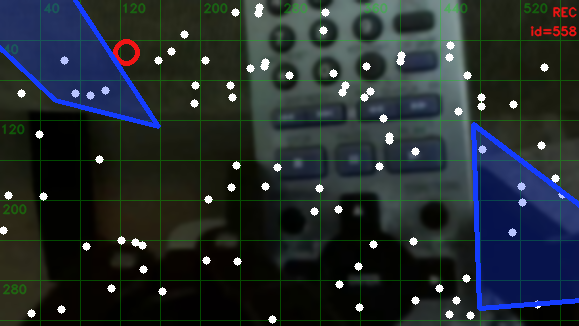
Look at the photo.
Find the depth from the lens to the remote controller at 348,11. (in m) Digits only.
0.160
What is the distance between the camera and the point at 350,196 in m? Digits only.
0.160
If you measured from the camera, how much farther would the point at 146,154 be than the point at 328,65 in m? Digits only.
0.873
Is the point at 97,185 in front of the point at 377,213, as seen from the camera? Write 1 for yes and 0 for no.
0
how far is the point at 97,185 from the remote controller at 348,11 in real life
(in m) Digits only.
0.950
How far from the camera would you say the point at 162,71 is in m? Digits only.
0.344
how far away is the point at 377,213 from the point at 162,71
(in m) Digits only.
0.214
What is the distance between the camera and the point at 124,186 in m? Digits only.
1.046
